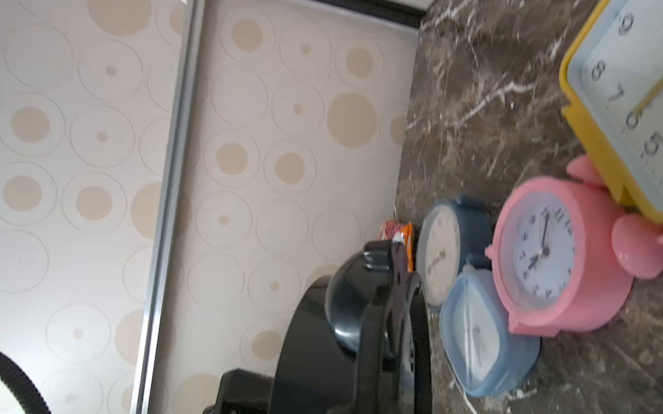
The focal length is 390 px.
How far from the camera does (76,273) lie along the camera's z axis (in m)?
0.748

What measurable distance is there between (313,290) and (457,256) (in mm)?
312

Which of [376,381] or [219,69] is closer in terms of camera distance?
[376,381]

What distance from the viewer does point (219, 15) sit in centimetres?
75.6

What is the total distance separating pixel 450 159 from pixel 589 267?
12.60 inches

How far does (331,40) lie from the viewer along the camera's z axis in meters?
0.789

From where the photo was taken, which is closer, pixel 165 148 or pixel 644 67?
pixel 644 67

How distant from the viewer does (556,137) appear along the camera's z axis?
0.327 metres

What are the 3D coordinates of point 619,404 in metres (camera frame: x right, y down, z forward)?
(0.186, 0.119, 0.236)

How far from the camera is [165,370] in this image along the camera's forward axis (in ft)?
2.548

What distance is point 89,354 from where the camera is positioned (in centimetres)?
75.8

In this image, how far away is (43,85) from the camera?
72.4 cm

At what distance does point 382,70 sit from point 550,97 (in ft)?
1.656

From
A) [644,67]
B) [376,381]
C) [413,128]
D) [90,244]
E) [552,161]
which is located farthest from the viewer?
[90,244]

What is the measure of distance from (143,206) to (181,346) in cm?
25.8

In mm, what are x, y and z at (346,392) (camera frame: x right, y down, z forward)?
(5, 52, 118)

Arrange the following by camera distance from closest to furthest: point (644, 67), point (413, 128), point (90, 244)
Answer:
point (644, 67)
point (413, 128)
point (90, 244)

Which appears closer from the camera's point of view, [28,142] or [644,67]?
[644,67]

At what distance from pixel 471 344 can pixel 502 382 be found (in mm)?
46

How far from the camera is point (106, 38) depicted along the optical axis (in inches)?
28.87

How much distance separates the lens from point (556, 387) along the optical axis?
291 millimetres

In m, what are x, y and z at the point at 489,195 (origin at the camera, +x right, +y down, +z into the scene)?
(0.178, -0.012, 0.422)

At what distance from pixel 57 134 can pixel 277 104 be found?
0.386 m
